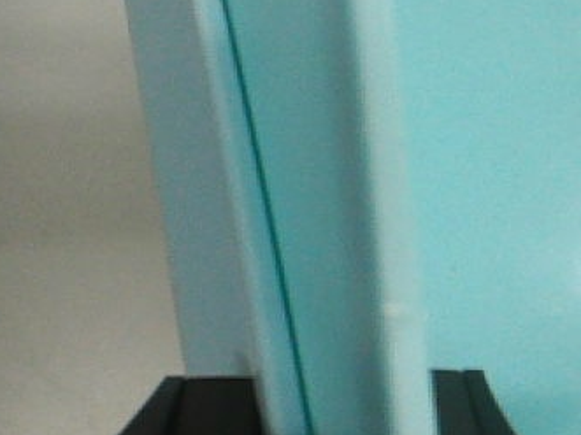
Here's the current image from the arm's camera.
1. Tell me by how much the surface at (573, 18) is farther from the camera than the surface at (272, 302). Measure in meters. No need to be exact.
0.08
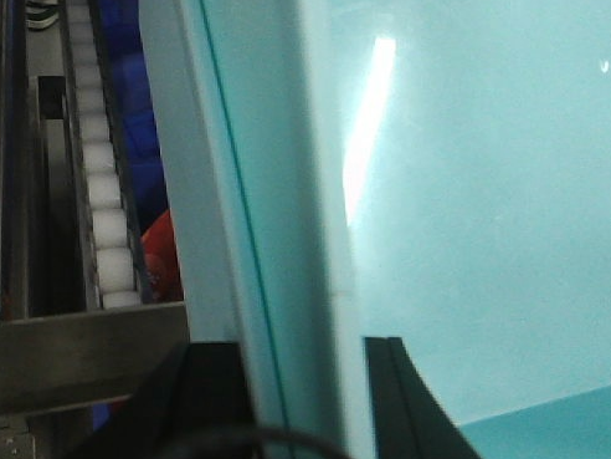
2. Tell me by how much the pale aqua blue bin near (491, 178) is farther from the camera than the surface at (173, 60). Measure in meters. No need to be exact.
0.07
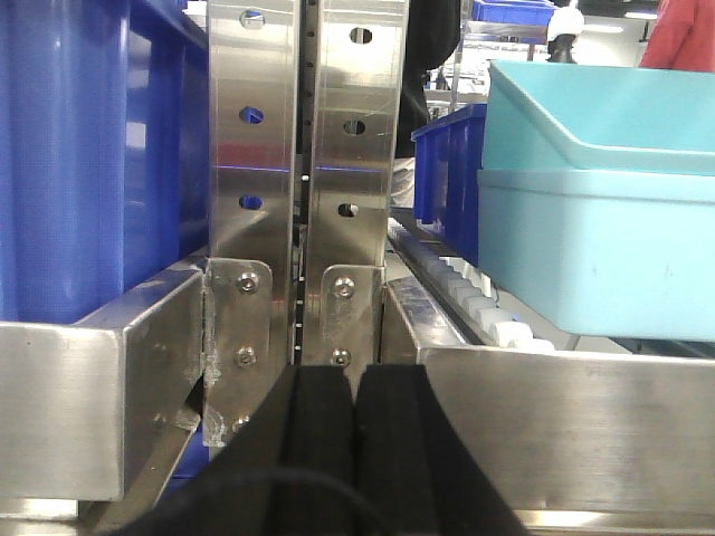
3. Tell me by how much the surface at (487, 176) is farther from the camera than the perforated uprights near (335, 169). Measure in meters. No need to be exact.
0.17
